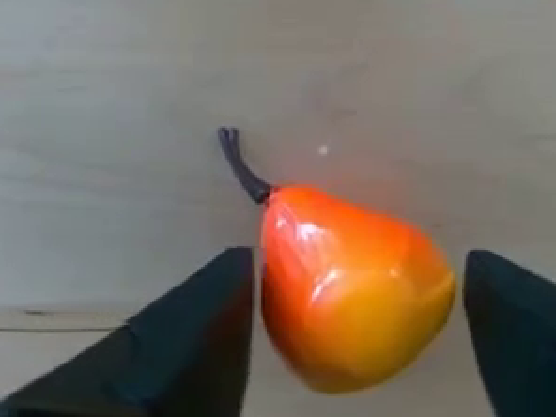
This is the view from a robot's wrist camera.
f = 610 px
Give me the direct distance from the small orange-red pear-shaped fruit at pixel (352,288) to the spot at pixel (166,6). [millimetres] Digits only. 62
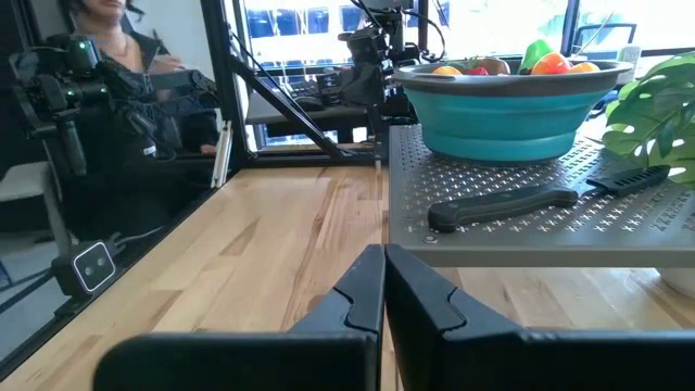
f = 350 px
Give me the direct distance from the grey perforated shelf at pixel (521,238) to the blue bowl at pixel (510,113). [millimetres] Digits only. 108
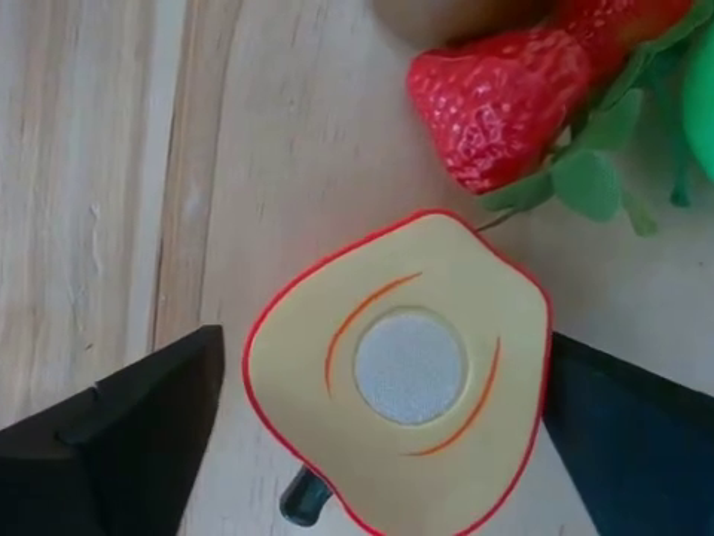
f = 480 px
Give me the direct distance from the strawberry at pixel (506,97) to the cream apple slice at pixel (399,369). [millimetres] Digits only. 53
